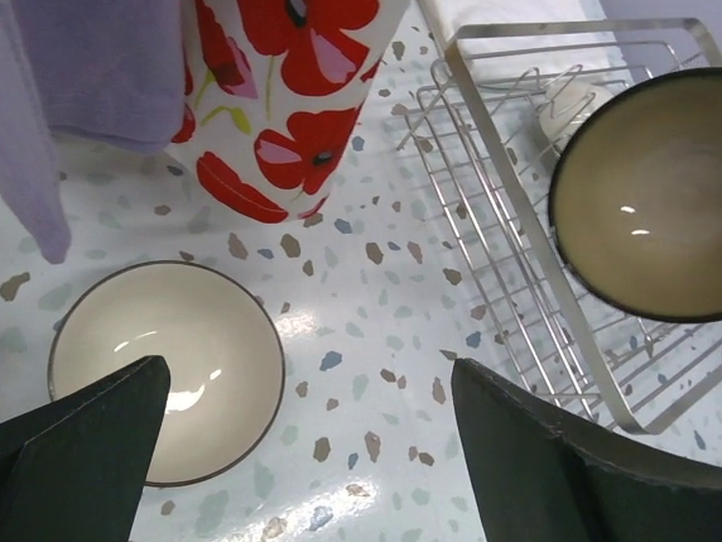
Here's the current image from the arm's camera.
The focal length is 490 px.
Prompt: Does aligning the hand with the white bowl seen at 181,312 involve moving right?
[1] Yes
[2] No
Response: [2] No

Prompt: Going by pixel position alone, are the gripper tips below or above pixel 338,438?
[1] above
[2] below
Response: [1] above

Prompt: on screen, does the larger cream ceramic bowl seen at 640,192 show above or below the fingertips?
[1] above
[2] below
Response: [1] above

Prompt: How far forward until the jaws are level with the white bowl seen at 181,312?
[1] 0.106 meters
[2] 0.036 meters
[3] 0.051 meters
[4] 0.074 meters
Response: [1] 0.106 meters

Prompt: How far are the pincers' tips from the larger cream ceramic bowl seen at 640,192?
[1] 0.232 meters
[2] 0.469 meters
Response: [1] 0.232 meters

